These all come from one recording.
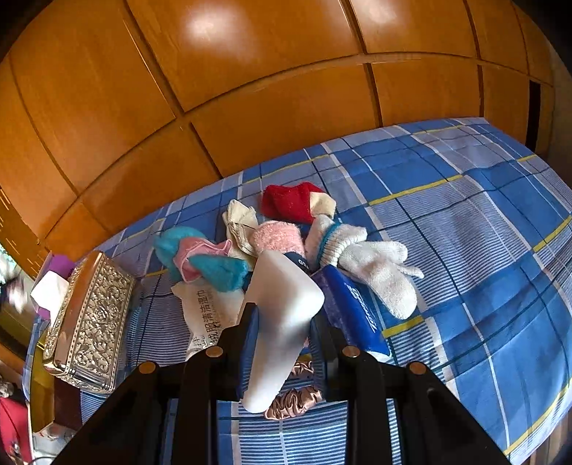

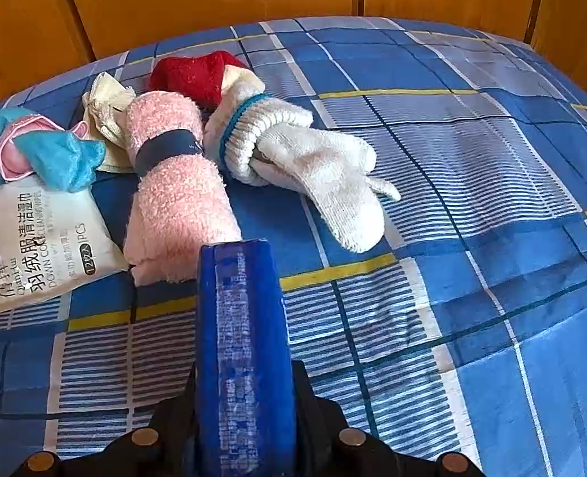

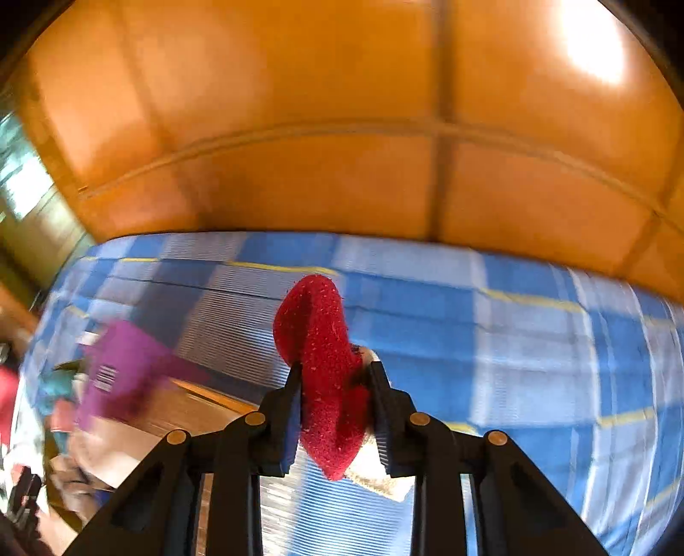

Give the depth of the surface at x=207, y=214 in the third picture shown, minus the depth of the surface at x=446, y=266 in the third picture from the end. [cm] 23.3 cm.
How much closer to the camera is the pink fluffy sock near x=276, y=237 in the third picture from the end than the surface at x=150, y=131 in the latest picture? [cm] 5.2 cm.
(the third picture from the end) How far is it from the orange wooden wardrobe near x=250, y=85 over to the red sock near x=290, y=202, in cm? About 27.5 cm.
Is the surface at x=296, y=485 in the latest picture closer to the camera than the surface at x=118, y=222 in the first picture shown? Yes.
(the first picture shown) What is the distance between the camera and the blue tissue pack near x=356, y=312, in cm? About 13.0 cm.
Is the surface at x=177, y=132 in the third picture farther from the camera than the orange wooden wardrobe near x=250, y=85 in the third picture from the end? No.
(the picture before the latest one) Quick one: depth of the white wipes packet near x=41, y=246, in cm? About 13.9 cm.
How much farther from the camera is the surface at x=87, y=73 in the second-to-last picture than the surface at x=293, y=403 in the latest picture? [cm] 24.2 cm.
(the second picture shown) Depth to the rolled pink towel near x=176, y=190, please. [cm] About 14.5 cm.
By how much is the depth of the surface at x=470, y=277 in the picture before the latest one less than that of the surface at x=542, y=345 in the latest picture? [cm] 7.4 cm.
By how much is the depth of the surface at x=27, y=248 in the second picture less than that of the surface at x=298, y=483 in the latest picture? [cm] 5.7 cm.
